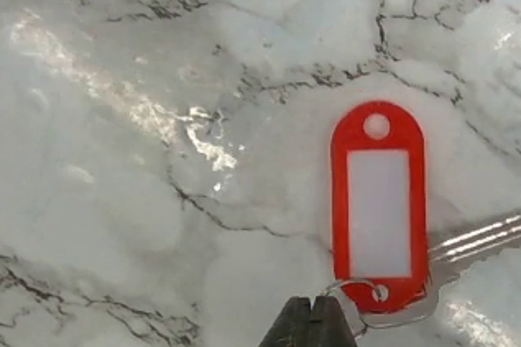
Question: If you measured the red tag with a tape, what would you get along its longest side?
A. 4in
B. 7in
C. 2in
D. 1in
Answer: C

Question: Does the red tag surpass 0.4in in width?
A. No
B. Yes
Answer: B

